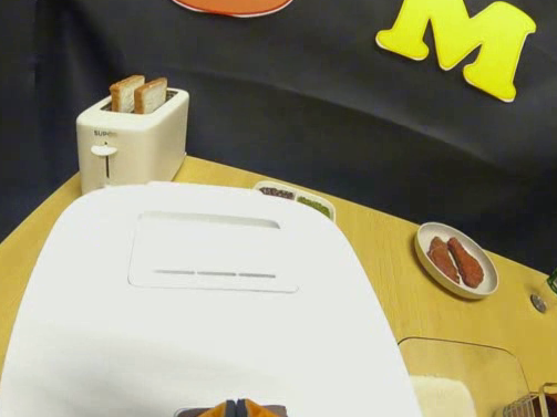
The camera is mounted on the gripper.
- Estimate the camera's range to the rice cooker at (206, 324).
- About 18.0 centimetres
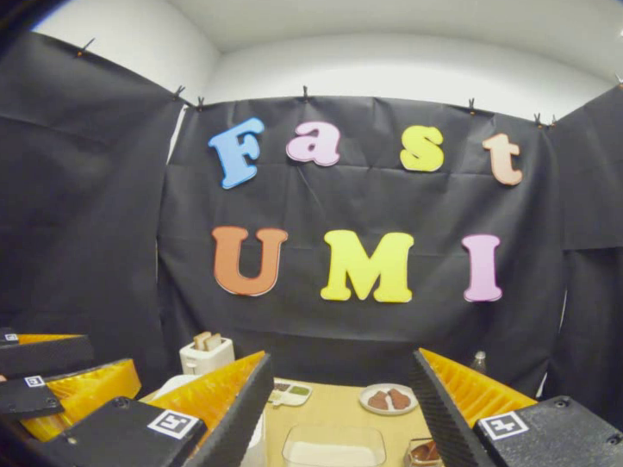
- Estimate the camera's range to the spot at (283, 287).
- About 107.9 centimetres
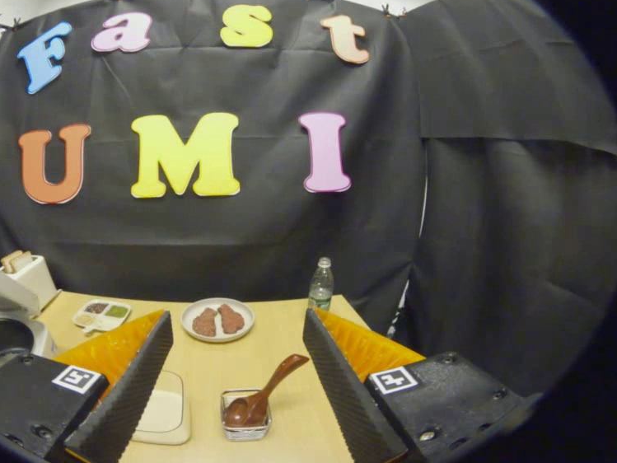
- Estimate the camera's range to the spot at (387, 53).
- About 90.1 centimetres
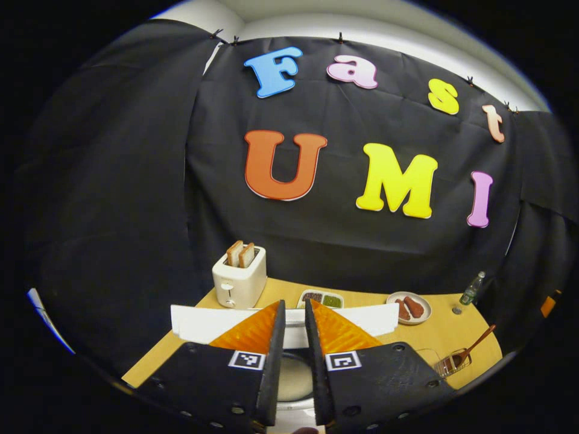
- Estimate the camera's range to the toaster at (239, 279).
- About 47.0 centimetres
